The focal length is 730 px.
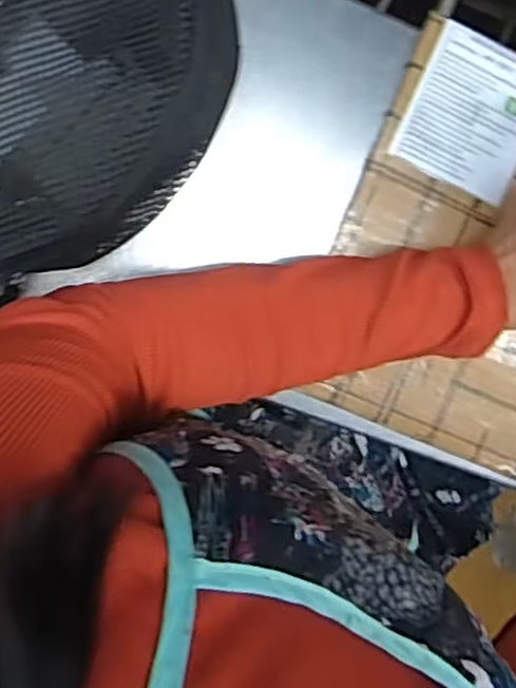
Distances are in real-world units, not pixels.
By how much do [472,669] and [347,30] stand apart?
32.5cm

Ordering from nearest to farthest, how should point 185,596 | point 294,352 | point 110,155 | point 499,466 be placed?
point 185,596 < point 110,155 < point 294,352 < point 499,466

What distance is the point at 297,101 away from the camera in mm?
418

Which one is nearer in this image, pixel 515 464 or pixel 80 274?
pixel 80 274

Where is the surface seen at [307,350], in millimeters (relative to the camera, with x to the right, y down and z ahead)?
(25, 3, 378)

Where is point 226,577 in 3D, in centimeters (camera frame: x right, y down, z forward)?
(-1.0, 6.8, 21.7)

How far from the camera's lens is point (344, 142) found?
0.427m

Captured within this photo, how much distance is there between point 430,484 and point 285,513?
1.057ft

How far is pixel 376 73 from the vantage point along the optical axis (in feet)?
1.376

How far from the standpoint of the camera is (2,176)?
326 millimetres

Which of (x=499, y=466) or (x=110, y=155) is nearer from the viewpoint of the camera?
(x=110, y=155)

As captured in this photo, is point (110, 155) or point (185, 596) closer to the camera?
point (185, 596)

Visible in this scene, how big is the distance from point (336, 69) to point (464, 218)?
0.383 ft

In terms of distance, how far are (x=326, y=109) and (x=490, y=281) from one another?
13.5 cm

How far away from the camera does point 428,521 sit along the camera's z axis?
540 mm

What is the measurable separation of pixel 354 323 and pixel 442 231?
98mm

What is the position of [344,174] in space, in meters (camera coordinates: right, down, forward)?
(0.051, -0.101, 0.430)

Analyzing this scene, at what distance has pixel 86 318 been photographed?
1.060 ft

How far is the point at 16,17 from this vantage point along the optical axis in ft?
1.041

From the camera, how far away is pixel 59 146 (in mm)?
319

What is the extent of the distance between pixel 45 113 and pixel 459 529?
404 millimetres

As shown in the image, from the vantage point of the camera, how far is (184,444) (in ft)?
0.902

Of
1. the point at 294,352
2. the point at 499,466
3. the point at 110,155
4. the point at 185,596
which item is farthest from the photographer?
the point at 499,466
